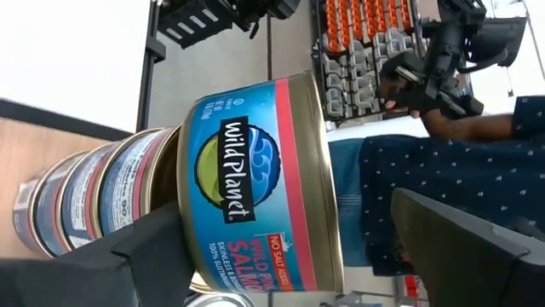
> How much further away from here is the point at (179, 17) than the point at (33, 50)?
A. 0.628 metres
B. 0.340 metres
B
